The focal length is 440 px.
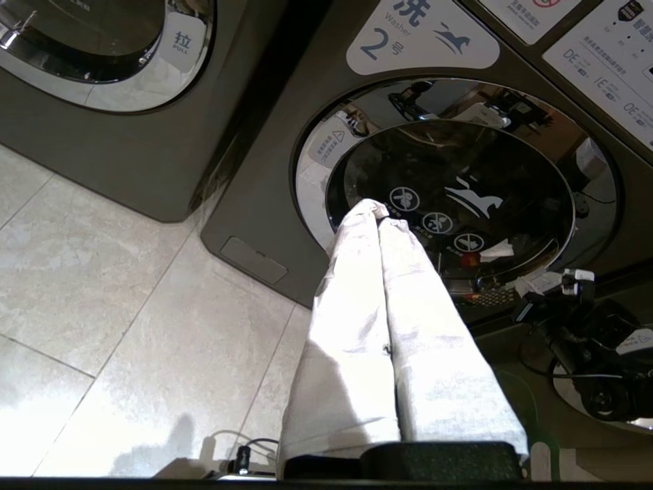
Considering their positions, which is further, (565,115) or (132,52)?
(132,52)

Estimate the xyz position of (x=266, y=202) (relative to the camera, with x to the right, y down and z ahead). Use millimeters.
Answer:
(-124, -88, 943)

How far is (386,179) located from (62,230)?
79.8 centimetres

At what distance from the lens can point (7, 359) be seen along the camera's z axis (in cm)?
92.0

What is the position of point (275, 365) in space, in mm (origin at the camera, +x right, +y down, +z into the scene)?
(-130, 319, 1168)

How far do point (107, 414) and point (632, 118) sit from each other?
3.542 ft

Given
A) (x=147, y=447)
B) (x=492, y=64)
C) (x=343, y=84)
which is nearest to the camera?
(x=492, y=64)

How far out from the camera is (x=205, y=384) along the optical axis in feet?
3.512

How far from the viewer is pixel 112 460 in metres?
0.927

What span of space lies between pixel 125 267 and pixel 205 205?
0.276 meters

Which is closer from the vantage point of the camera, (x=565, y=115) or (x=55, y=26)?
(x=565, y=115)

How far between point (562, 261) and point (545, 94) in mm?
357

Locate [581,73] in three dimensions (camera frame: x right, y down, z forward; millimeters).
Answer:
(298, -199, 508)

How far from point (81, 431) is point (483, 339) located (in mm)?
947

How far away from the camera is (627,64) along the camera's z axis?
48.4cm

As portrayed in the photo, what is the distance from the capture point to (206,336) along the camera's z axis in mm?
1120

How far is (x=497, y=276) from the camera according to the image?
87.5 centimetres

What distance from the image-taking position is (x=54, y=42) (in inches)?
30.76

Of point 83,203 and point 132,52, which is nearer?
point 132,52

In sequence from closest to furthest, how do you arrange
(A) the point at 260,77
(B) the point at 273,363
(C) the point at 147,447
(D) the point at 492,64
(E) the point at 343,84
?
1. (D) the point at 492,64
2. (E) the point at 343,84
3. (A) the point at 260,77
4. (C) the point at 147,447
5. (B) the point at 273,363

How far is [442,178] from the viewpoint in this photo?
2.381 ft

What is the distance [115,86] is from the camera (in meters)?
0.800

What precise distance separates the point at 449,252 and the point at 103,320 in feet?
2.587
